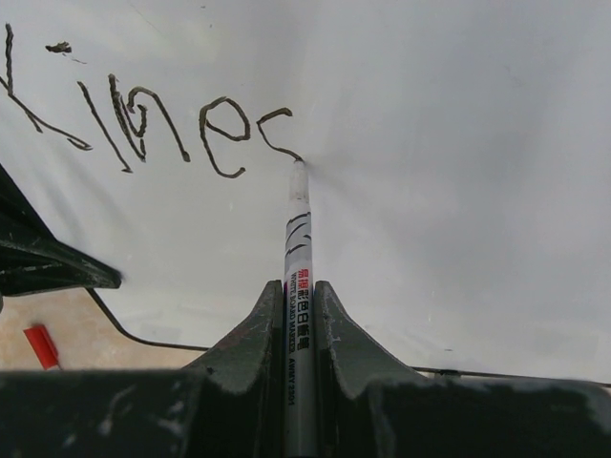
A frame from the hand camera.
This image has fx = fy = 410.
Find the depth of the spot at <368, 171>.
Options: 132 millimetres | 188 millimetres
188 millimetres
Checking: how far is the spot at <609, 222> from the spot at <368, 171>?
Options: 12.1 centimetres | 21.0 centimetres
12.1 centimetres
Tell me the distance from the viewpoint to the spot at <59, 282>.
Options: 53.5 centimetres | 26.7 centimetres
26.7 centimetres
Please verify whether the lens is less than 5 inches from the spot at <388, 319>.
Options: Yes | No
No
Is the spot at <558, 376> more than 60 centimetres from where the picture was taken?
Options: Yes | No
No
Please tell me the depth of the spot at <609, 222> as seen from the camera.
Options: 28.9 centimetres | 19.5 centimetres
19.5 centimetres
